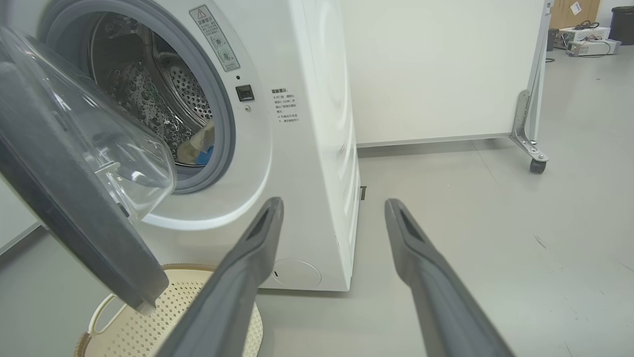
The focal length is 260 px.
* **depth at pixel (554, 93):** 146 cm
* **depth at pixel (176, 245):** 56 cm
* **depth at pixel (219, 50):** 35 cm
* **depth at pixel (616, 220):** 62 cm
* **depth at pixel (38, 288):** 76 cm
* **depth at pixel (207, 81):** 38 cm
